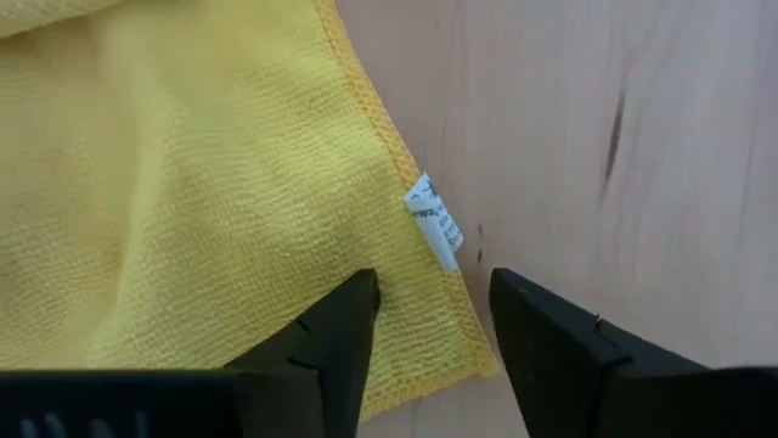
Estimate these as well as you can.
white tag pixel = (434, 224)
